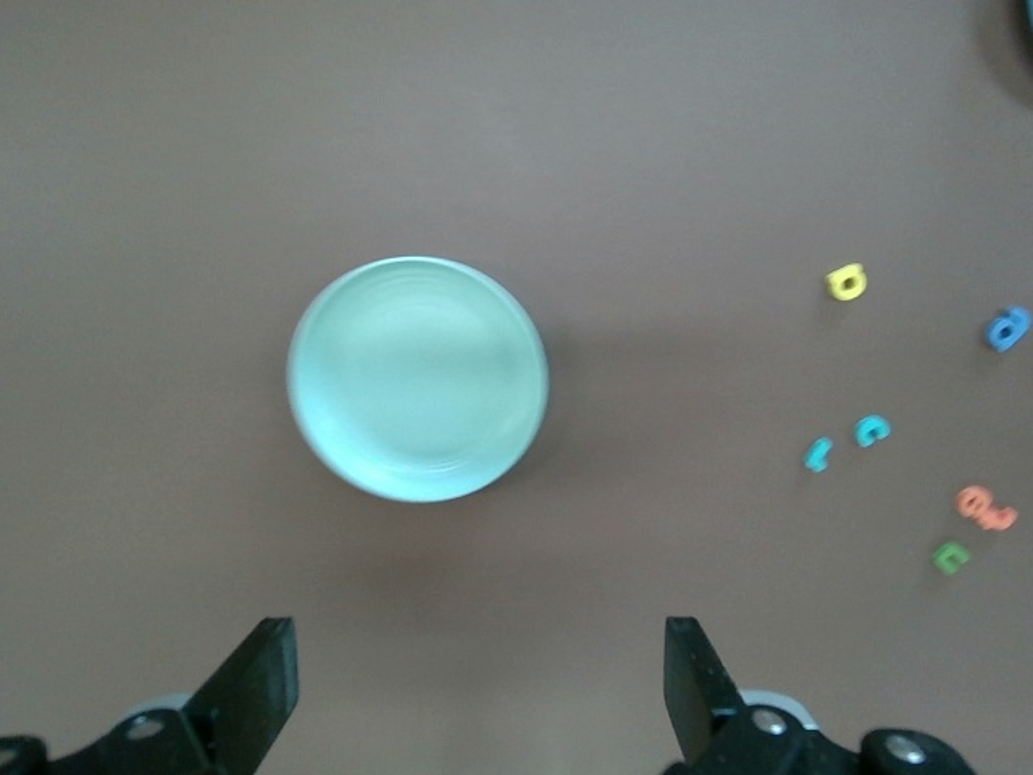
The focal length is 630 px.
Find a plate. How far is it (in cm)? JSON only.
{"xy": [417, 370], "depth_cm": 50.9}
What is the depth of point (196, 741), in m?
0.103
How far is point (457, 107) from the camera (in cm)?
46.4
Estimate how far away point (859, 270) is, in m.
0.499
